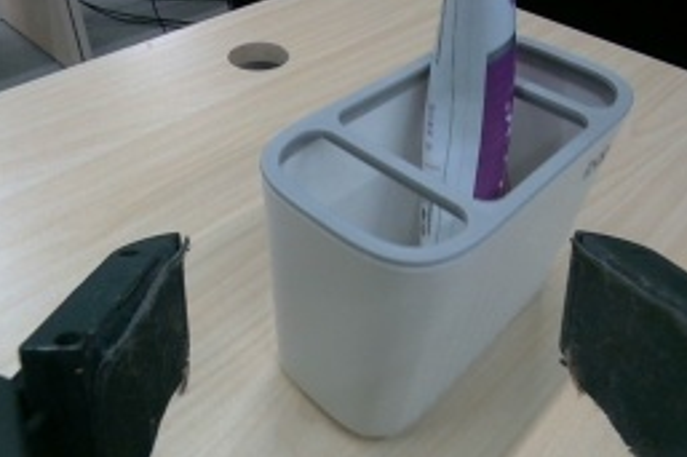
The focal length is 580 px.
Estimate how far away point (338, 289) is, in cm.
18.1
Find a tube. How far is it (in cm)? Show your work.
Pixel: (474, 28)
Edges: (437, 50), (514, 54)
Size in the image = √((514 - 437)² + (54 - 50)²) = 77 px
Real size ≈ 2.8 cm
Depth = focal length × real size / size in the image = 580 × 2.8 / 77 = 21.1 cm
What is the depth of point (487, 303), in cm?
21.8
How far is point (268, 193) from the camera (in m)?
0.184
